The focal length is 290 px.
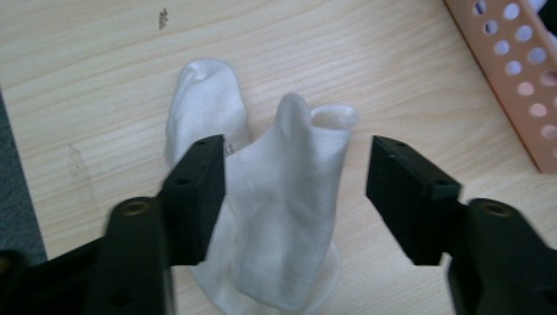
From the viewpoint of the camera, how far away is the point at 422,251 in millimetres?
81

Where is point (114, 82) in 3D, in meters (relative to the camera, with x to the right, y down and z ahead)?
(-0.110, -0.051, 0.191)

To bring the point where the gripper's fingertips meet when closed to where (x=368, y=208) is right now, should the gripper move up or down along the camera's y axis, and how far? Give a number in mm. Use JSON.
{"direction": "down", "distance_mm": 26}

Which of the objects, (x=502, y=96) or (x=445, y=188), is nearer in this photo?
(x=445, y=188)

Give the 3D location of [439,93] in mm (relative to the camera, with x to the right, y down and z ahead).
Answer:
(116, -46, 204)

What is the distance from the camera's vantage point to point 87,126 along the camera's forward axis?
185 millimetres

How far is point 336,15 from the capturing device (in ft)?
0.685

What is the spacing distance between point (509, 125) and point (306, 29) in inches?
6.32

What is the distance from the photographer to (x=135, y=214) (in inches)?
2.71

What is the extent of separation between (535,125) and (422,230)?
0.169m

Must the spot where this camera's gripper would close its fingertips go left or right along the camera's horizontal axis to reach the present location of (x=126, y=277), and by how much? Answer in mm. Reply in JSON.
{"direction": "left", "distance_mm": 37}

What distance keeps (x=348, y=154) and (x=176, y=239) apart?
0.141m

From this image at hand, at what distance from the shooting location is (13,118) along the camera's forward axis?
18.3cm

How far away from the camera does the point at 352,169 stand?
0.192 m

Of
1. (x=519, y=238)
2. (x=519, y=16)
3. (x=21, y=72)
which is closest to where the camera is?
(x=519, y=238)

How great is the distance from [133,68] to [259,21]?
9.4 centimetres

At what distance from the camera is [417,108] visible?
0.660 feet

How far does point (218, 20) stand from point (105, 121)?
10.4 cm

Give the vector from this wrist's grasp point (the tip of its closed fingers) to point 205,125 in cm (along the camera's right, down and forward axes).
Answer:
(-5.1, -2.6, 4.9)

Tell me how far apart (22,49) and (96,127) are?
0.247 feet

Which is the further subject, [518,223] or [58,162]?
[58,162]

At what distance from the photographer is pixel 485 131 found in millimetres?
202

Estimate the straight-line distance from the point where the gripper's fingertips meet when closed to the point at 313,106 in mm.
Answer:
94

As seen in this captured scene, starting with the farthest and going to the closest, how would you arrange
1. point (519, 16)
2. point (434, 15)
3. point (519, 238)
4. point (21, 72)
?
point (434, 15)
point (21, 72)
point (519, 16)
point (519, 238)

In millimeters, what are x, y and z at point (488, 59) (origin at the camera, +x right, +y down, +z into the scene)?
(145, -68, 196)

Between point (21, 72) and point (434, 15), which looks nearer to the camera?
point (21, 72)

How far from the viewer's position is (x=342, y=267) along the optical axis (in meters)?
0.183
